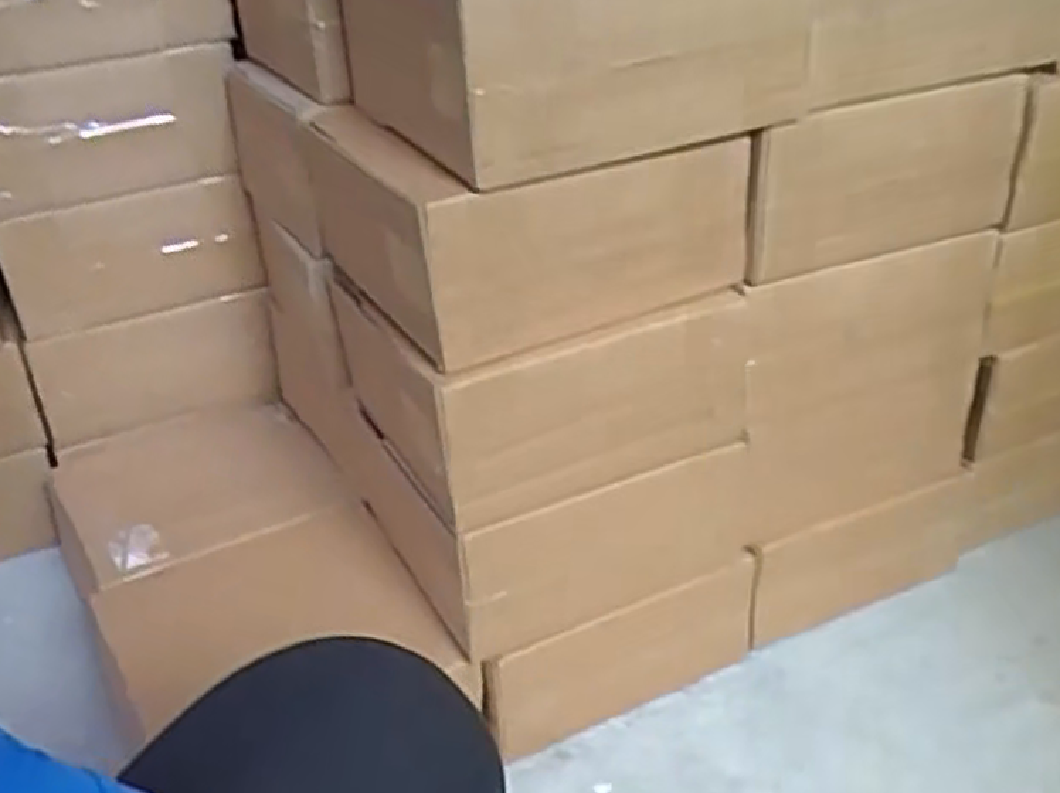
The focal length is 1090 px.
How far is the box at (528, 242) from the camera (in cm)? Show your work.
Edges: (323, 233), (747, 262)
True size: about 32.3 cm
Size in pixels = sqrt((747 - 323)^2 + (262 - 233)^2) = 425 px
Depth = focal length * true size / size in pixels = 1090 * 32.3 / 425 = 82.8 cm
